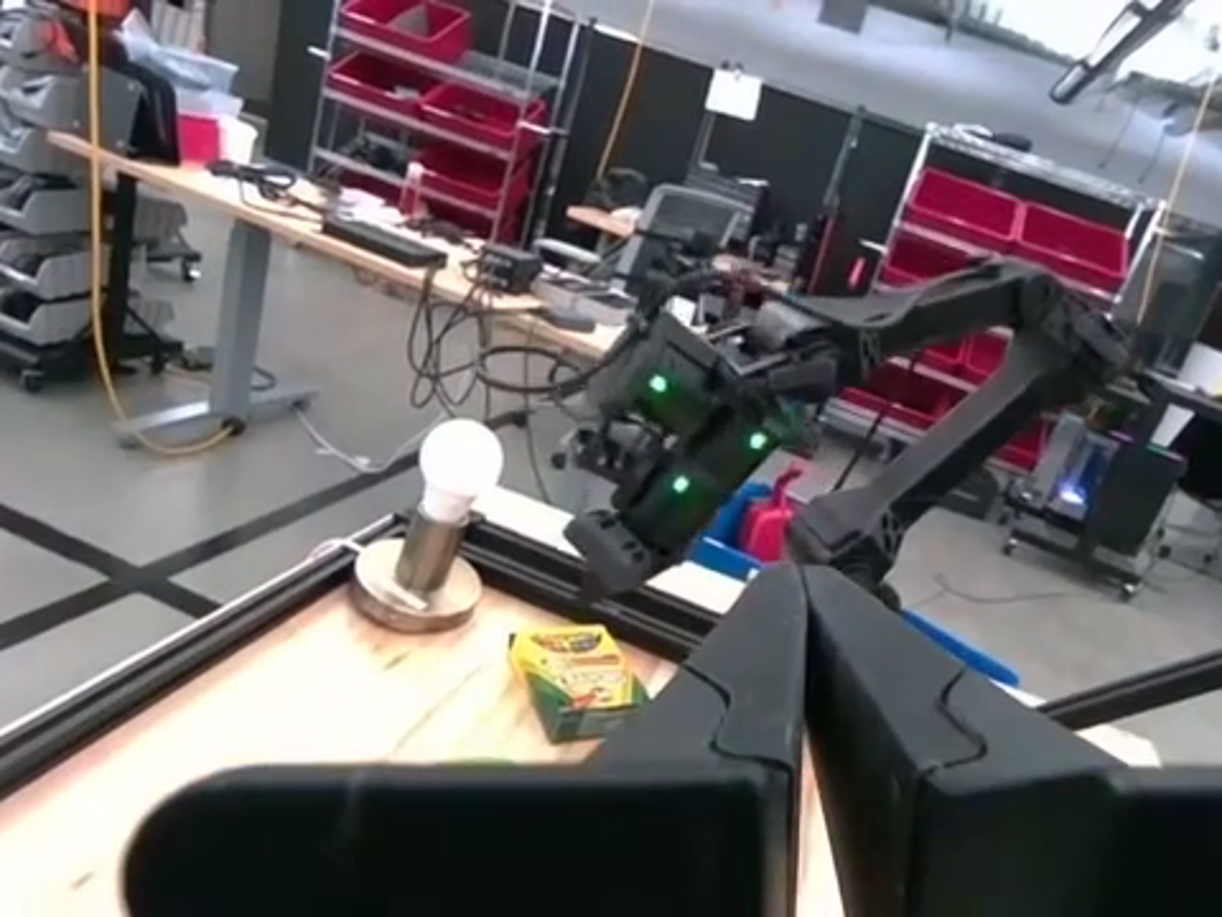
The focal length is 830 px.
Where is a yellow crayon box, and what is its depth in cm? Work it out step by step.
Pixel: (571, 663)
Edge pixels: (531, 698), (619, 653)
Size in pixels = √((619 − 531)² + (698 − 653)²) = 99 px
Physical size ≈ 7.4 cm
Distance = focal length × physical size / size in pixels = 830 × 7.4 / 99 = 62.0 cm
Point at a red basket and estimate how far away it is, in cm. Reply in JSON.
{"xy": [372, 77], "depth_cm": 458.5}
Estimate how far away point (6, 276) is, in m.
2.282
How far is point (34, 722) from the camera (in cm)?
41.9
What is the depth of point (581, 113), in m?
4.643
